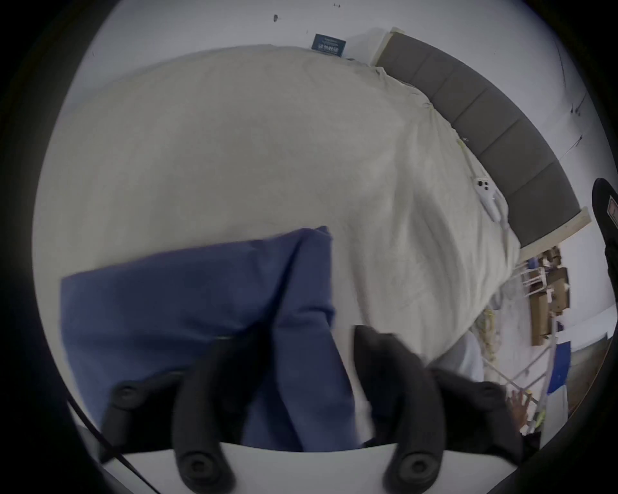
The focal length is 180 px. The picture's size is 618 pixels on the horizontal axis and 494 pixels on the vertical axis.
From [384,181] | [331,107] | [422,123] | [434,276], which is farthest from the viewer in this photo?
[422,123]

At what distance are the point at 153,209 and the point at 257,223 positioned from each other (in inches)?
4.06

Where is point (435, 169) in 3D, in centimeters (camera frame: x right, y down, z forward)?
(24.3, -15.0, 27.7)

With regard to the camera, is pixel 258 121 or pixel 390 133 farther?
pixel 390 133

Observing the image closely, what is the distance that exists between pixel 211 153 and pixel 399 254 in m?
0.23

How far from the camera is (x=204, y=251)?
0.12 metres

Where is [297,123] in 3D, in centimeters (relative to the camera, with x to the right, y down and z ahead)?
(-1.7, -17.3, 21.4)

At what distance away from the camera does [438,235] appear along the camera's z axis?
215mm

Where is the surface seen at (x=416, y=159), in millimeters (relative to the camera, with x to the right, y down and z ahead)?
(189, -157, 264)

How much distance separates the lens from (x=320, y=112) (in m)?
0.24

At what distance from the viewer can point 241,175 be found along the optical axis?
0.534 ft

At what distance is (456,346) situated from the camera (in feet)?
0.61

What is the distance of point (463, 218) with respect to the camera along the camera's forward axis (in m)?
0.26

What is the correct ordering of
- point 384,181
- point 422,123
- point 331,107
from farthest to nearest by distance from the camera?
point 422,123, point 331,107, point 384,181

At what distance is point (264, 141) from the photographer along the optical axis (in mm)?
187

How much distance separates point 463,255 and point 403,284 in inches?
6.24

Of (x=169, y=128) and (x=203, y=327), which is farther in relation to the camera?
(x=169, y=128)

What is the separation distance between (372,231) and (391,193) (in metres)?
0.07

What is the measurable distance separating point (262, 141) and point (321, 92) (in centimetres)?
21.7

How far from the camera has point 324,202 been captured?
17.8 centimetres

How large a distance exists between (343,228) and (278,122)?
170 millimetres

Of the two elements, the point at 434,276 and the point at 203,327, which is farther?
the point at 434,276

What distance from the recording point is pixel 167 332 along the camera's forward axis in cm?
9.2
